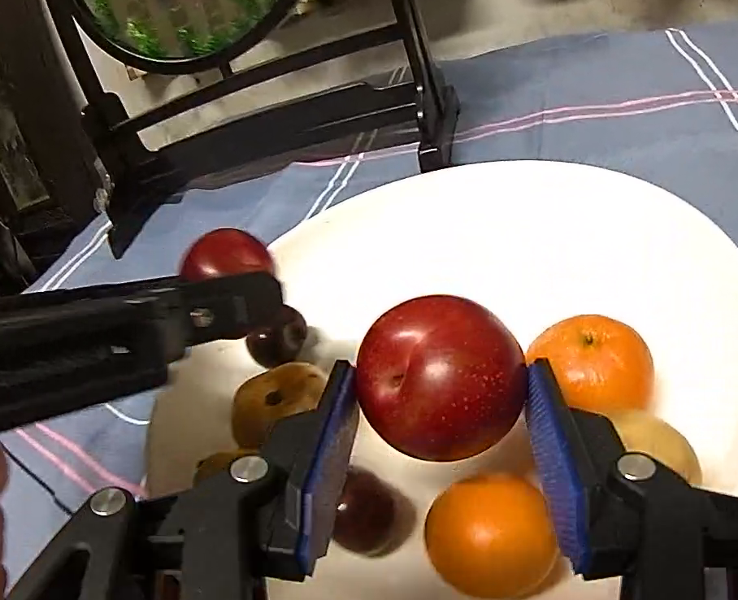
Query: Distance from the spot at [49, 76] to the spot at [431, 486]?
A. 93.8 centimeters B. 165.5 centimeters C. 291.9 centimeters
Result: B
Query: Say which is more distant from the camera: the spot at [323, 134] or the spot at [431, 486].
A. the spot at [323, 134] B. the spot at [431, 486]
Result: A
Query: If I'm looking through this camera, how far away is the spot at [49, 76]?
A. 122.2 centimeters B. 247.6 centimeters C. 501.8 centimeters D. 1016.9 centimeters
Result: A
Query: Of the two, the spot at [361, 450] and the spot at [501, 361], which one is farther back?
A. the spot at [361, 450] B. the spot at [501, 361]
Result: A
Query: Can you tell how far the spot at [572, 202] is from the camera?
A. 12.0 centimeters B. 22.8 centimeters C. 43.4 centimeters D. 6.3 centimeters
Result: B
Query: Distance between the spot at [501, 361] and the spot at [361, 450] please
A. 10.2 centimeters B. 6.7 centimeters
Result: A
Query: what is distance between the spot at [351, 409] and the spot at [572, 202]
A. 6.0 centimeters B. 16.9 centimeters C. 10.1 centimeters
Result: B
